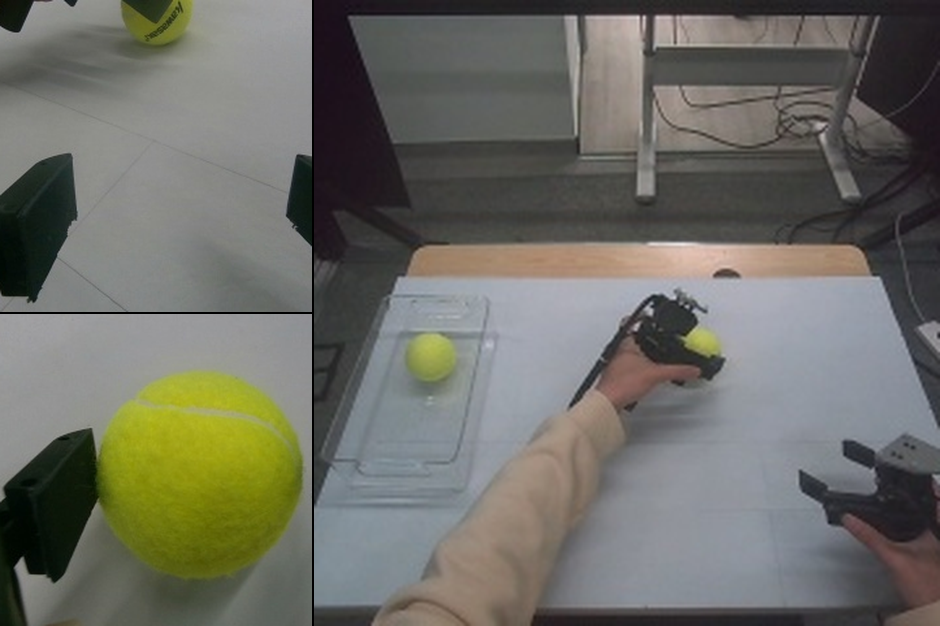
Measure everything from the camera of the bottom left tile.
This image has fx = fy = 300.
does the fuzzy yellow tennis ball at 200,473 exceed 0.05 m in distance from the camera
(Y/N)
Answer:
Y.
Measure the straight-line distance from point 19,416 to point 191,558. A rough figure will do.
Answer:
0.11 m.
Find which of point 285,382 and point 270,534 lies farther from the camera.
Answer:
Point 285,382.
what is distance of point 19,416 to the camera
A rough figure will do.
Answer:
0.14 m.
